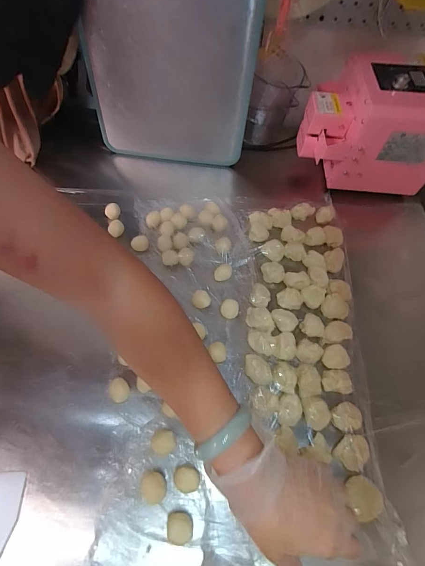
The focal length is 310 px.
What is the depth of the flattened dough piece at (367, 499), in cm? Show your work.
Opposite edges: (351, 476), (377, 519)
True size ≈ 5.8 cm
Size in pixels = √((377 − 351)² + (519 − 476)²) = 50 px
Depth = focal length × true size / size in pixels = 310 × 5.8 / 50 = 36.0 cm
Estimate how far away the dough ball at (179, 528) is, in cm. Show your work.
Opposite edges: (179, 510), (179, 546)
True size ≈ 4.0 cm
Size in pixels = 546 − 510 = 36 px
Depth = focal length × true size / size in pixels = 310 × 4.0 / 36 = 34.4 cm
